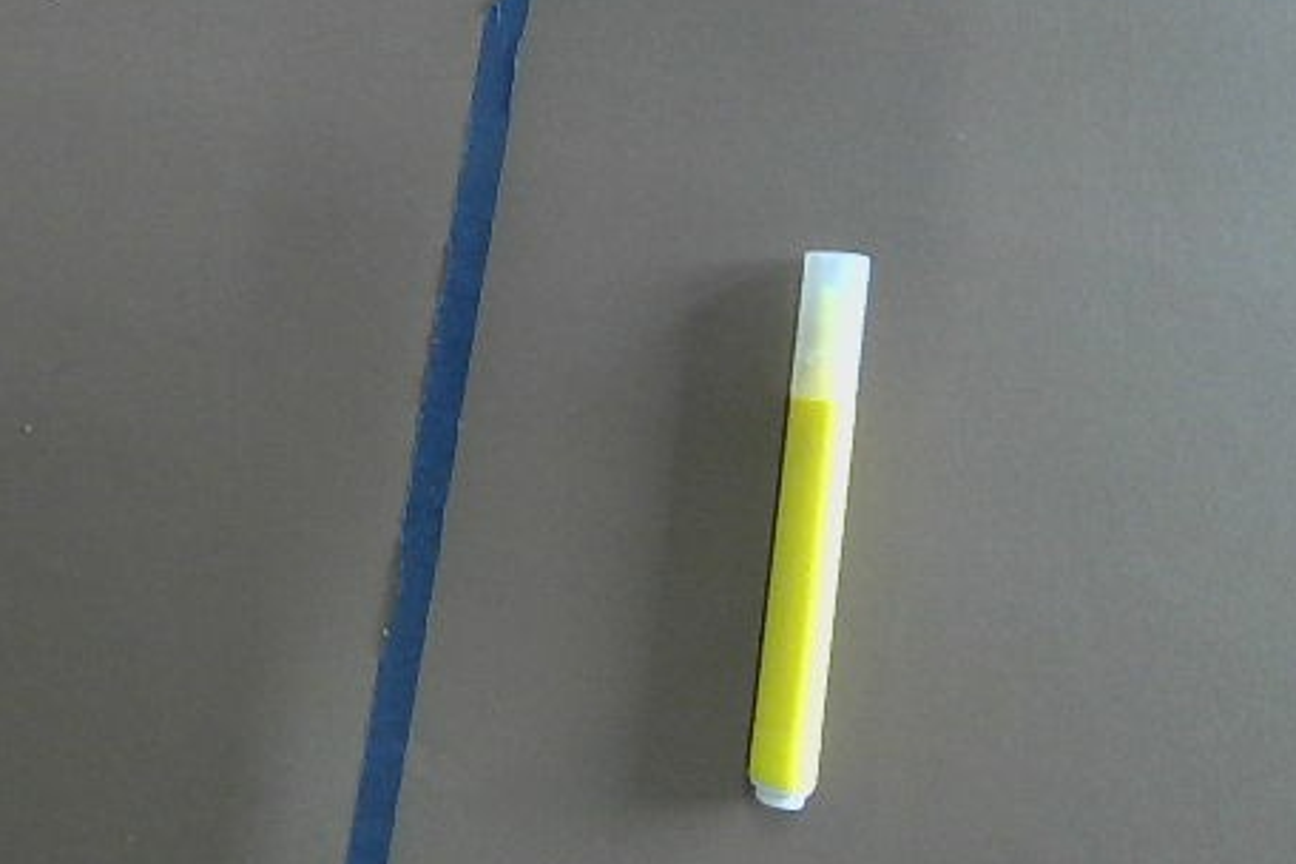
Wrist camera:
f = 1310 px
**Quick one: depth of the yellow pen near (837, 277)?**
Around 31.7 centimetres.

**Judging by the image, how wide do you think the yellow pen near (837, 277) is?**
roughly 1.6 centimetres

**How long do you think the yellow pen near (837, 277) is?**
13.4 centimetres or so.

